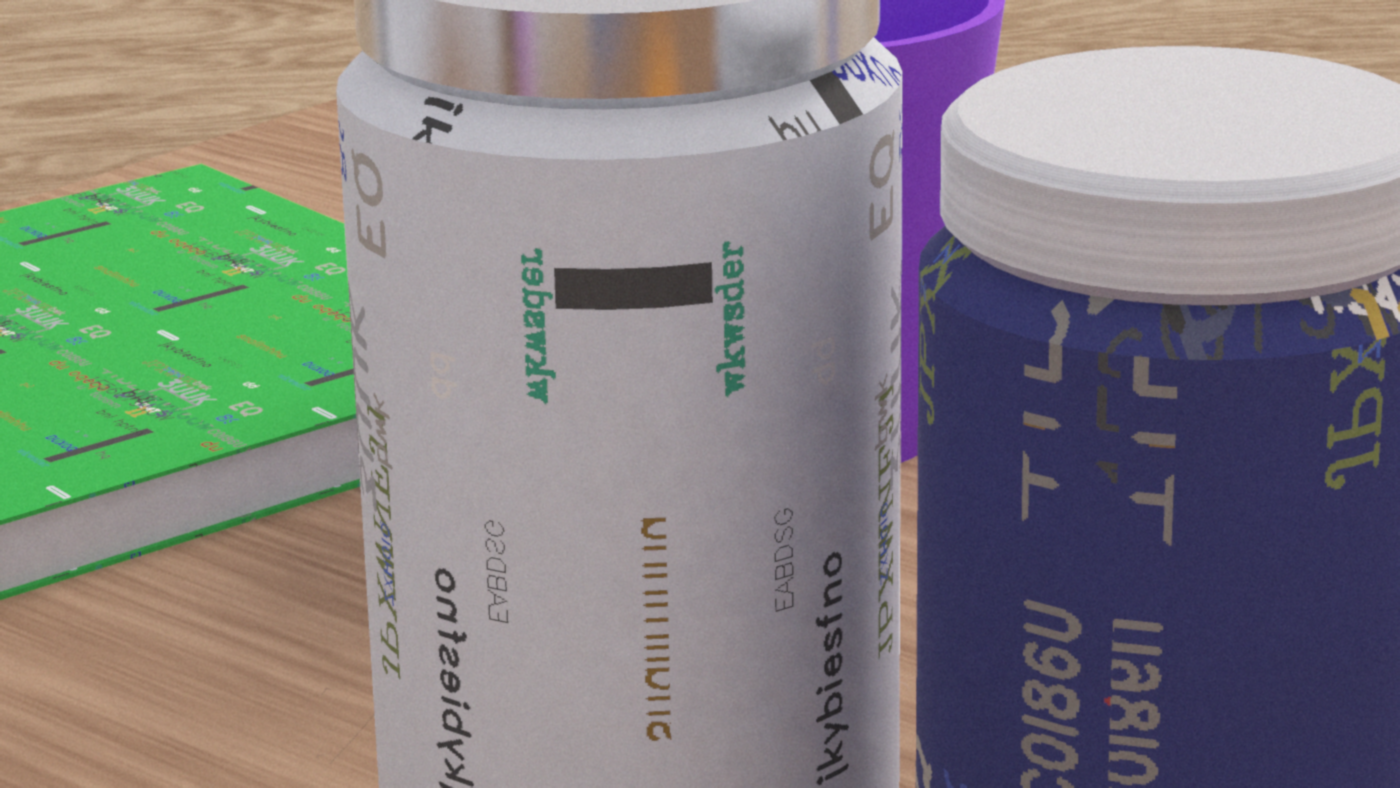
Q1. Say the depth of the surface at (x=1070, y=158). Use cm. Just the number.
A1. 38.4

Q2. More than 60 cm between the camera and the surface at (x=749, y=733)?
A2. no

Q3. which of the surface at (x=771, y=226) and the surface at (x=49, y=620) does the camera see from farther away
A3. surface at (x=49, y=620)

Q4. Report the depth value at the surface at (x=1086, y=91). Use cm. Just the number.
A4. 40.9

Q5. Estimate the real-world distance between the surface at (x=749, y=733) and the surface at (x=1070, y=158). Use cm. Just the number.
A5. 10.4

